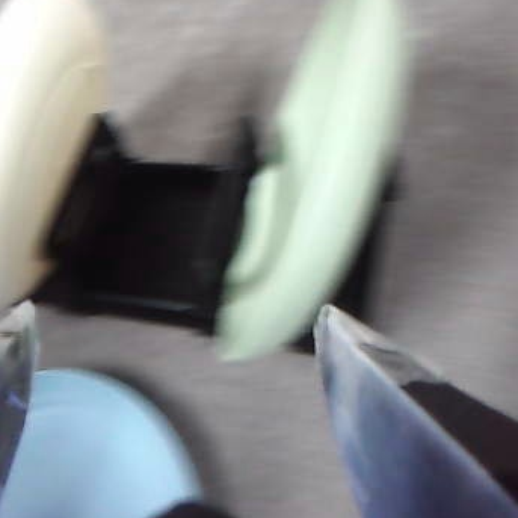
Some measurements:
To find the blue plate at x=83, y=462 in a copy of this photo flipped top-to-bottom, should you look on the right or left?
left
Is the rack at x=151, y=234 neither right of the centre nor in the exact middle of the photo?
yes
